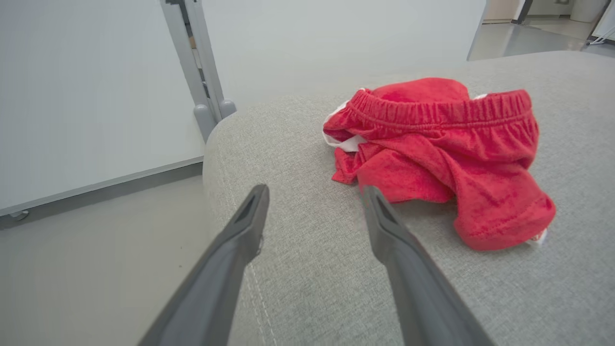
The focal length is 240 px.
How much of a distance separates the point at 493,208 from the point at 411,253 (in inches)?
4.33

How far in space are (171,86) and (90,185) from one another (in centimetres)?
36.8

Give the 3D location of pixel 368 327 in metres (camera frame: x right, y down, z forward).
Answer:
(0.036, 0.091, 0.136)

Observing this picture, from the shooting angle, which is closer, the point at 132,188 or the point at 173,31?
the point at 173,31

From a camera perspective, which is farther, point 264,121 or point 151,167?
point 151,167

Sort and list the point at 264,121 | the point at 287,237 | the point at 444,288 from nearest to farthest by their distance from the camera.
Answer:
the point at 444,288 < the point at 287,237 < the point at 264,121

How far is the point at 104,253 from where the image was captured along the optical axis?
1.826 ft

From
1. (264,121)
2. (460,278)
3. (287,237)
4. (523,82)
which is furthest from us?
(523,82)

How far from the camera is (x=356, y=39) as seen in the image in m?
0.696

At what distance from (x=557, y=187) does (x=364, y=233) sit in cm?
17.7

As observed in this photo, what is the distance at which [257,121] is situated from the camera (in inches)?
12.92

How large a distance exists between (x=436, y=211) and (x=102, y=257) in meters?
0.719

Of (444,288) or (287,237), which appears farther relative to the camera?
(287,237)

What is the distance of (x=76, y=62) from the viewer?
1.557 ft

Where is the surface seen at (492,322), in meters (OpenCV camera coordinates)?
(0.106, 0.086, 0.129)

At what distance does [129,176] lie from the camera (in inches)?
26.07

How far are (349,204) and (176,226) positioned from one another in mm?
575

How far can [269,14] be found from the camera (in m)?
0.571

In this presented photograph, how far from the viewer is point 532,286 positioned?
5.53 inches

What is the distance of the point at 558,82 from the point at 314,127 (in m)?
0.446

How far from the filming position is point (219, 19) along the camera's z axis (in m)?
0.536

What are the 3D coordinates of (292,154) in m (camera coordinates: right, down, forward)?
(-0.015, -0.019, 0.258)

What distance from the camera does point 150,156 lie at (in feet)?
2.150
